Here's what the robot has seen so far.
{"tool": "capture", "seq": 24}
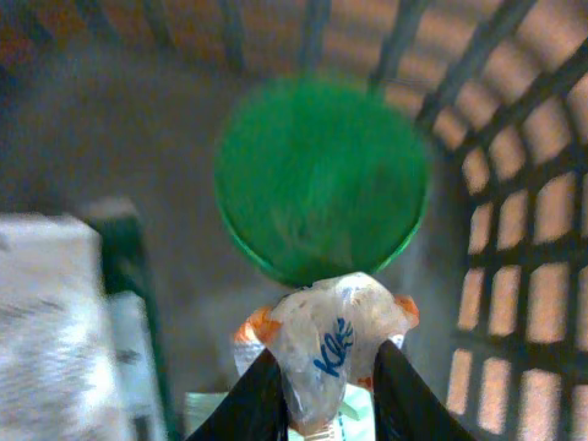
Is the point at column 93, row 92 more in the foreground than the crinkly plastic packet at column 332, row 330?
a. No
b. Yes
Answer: a. No
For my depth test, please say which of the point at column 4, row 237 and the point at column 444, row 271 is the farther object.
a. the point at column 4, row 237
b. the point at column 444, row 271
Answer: b. the point at column 444, row 271
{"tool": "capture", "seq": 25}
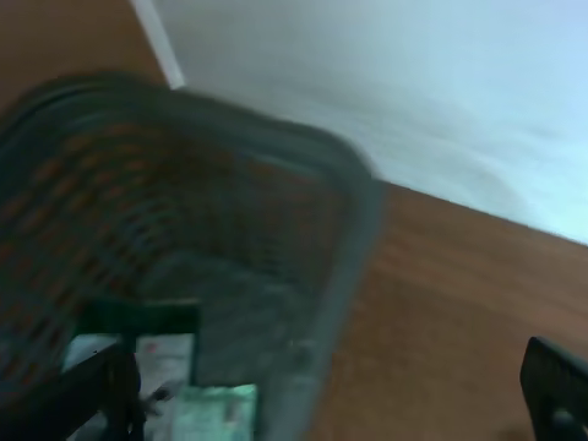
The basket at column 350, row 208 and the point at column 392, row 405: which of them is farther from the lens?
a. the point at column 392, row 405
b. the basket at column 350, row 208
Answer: a. the point at column 392, row 405
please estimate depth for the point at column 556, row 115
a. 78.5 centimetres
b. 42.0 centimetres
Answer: b. 42.0 centimetres
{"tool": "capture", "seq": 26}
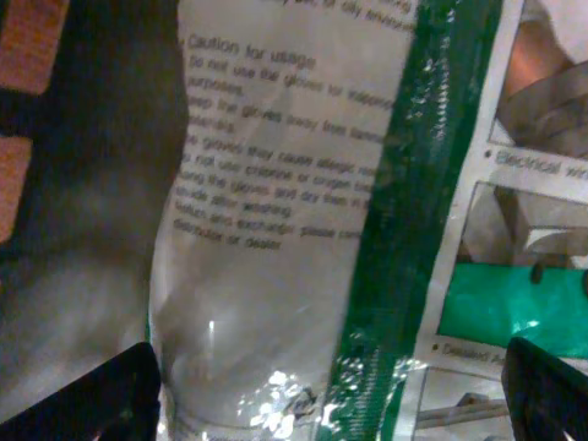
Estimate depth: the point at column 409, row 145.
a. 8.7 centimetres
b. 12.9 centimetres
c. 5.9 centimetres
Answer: a. 8.7 centimetres
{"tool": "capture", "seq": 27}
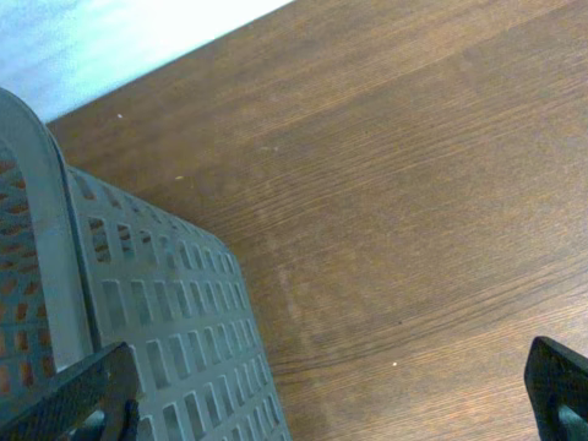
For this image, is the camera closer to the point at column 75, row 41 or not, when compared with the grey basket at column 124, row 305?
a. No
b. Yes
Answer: a. No
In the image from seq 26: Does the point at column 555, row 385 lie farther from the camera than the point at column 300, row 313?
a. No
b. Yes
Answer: a. No
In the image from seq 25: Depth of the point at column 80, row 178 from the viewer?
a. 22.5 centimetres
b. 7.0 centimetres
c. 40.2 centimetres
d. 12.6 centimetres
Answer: c. 40.2 centimetres
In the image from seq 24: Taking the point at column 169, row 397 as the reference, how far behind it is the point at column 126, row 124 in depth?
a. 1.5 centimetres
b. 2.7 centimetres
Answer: b. 2.7 centimetres
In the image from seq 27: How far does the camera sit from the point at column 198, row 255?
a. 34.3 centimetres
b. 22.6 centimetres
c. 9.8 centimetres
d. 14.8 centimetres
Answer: a. 34.3 centimetres
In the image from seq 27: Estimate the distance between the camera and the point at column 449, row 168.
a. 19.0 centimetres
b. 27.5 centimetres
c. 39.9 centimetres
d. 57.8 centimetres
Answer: c. 39.9 centimetres
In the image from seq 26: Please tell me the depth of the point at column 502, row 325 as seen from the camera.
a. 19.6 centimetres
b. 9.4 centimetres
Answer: b. 9.4 centimetres
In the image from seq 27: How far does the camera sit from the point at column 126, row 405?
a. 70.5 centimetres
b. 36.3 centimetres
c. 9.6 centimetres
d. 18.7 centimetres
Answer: c. 9.6 centimetres
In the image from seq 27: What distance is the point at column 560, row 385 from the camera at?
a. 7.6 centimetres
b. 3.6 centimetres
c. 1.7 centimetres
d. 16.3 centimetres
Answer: a. 7.6 centimetres
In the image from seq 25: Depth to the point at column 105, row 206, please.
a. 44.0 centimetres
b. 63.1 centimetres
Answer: a. 44.0 centimetres
